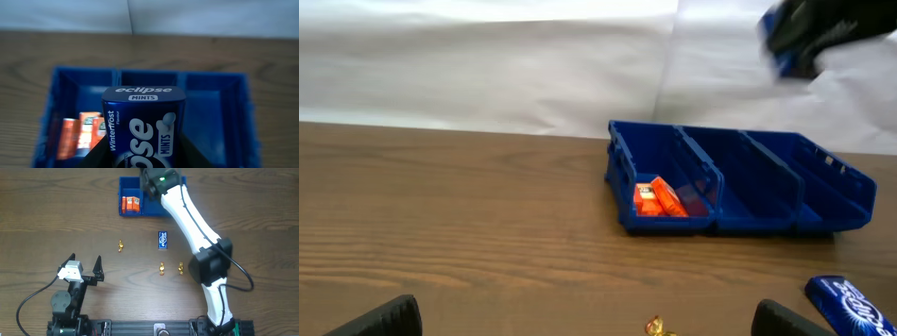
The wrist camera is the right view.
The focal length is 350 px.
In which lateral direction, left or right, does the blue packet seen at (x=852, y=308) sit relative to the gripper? right
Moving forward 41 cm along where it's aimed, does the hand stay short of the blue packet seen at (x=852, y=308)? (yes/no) No.
